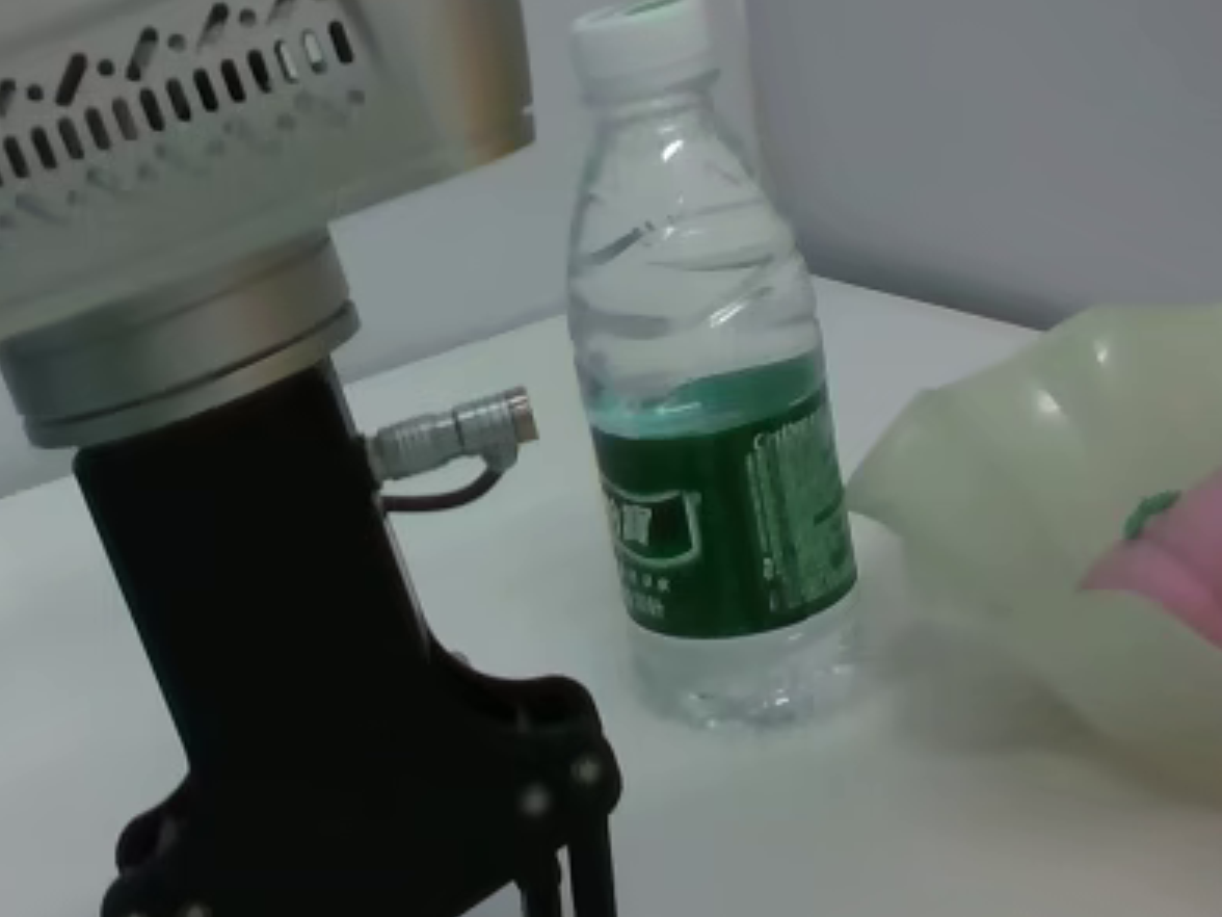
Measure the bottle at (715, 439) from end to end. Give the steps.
Real size ≈ 17.7 cm
Edges: (634, 9), (769, 726)
Size in the image = sqrt((769 - 634)^2 + (726 - 9)^2) = 730 px
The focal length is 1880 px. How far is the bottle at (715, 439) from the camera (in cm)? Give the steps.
Depth = focal length * real size / size in the image = 1880 * 17.7 / 730 = 45.6 cm
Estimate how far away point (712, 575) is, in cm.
45.2
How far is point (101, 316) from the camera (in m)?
0.264
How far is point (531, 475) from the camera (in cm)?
68.5
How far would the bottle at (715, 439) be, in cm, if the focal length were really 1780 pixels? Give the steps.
Depth = focal length * real size / size in the image = 1780 * 17.7 / 730 = 43.2 cm
